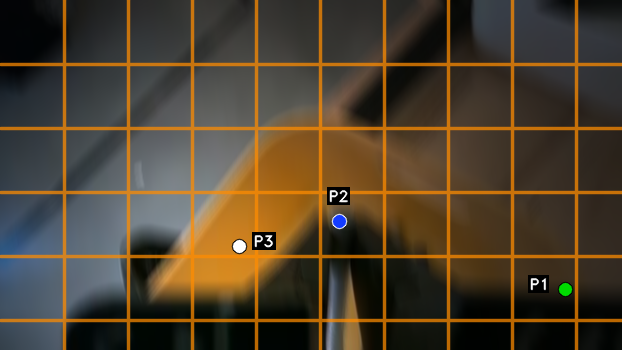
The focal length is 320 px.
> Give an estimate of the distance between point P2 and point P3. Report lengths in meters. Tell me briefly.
~0.104m
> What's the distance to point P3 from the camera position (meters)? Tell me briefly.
0.185m or so.
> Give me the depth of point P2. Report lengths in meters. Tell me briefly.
The depth is 0.098m.
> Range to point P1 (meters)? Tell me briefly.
It's 0.126m away.
